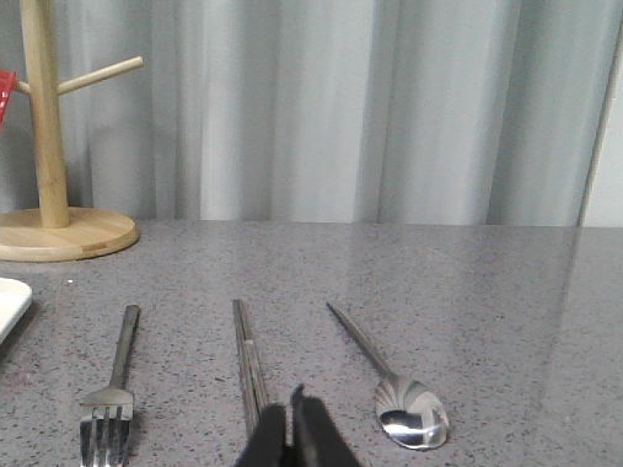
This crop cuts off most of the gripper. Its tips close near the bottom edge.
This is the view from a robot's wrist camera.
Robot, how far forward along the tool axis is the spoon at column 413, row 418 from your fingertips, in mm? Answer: approximately 163 mm
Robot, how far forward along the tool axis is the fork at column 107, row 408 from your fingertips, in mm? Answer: approximately 156 mm
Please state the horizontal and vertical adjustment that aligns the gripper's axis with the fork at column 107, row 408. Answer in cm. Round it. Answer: 9 cm left / 9 cm down
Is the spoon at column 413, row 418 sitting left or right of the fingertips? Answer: right
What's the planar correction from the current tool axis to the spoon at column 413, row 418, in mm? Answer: 61 mm right / 100 mm down
